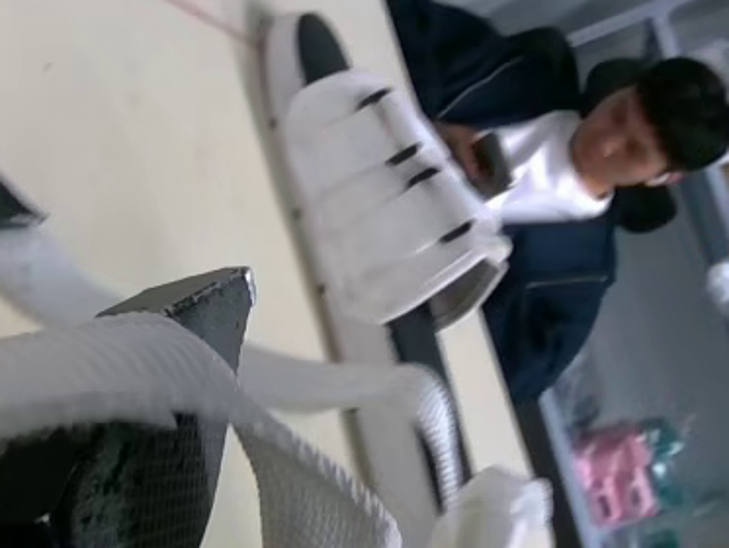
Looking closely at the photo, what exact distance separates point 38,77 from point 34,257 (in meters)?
0.067

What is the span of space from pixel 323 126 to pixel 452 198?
0.065 metres

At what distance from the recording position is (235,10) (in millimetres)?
352

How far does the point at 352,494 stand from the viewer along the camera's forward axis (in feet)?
0.272

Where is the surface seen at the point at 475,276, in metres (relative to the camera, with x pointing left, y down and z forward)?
(-0.056, 0.001, 0.380)

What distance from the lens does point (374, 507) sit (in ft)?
0.273

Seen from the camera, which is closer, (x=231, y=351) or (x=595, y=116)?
(x=231, y=351)

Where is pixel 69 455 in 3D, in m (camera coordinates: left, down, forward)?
(0.024, 0.015, 0.066)

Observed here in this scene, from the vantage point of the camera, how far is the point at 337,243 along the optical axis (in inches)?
13.22

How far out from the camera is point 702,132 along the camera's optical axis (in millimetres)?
1063

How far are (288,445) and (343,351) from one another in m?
0.253

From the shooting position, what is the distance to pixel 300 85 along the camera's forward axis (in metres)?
0.347

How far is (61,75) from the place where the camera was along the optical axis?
0.210 metres

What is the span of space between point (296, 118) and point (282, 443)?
273 mm

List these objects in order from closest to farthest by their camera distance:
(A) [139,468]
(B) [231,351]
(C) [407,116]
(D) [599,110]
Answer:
(A) [139,468]
(B) [231,351]
(C) [407,116]
(D) [599,110]

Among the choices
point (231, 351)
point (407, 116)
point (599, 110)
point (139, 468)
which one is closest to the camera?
point (139, 468)

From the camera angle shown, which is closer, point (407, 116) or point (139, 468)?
point (139, 468)

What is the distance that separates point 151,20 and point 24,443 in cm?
23.1

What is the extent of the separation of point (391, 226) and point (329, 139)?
0.156 ft

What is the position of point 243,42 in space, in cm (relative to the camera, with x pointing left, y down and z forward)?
(5.4, -10.5, 34.8)

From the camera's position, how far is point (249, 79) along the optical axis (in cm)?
34.2

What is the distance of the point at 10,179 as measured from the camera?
174 millimetres

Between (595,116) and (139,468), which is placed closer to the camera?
(139,468)
